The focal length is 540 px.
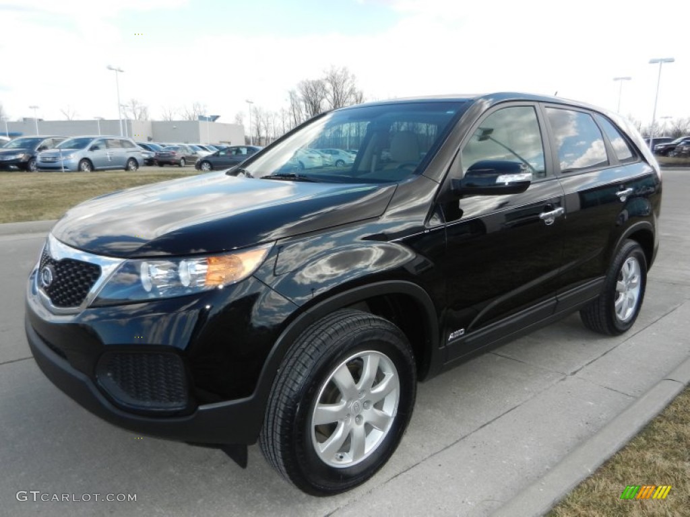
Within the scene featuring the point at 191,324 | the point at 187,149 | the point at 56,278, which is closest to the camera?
the point at 191,324

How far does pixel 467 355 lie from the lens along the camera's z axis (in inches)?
114

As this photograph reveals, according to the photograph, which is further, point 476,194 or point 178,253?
point 476,194

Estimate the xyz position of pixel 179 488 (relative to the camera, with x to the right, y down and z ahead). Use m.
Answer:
(-0.75, 1.04, 2.41)

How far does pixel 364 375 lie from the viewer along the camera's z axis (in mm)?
2344

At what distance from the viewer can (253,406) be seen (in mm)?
2055

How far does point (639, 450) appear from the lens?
2.65m

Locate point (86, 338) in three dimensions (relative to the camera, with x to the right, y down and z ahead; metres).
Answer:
(-0.97, 0.30, 2.01)

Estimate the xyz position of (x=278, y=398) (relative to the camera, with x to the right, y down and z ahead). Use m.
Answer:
(-0.26, 0.55, 2.08)

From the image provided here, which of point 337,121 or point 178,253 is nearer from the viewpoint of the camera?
point 178,253

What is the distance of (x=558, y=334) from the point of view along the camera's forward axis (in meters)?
4.36

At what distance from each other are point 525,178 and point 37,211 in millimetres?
10051

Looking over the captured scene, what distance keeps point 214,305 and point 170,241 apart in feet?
1.05

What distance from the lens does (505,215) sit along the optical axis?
2924 millimetres

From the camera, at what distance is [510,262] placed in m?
2.98

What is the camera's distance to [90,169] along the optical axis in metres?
20.6

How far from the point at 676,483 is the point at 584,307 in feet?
5.79

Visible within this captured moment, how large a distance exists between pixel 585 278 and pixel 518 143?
1122mm

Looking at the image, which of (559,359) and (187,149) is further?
(187,149)

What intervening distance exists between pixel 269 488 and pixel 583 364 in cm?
246

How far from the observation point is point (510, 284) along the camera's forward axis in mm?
3021

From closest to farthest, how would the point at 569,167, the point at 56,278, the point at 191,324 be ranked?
the point at 191,324, the point at 56,278, the point at 569,167

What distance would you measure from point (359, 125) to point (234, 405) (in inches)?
80.5
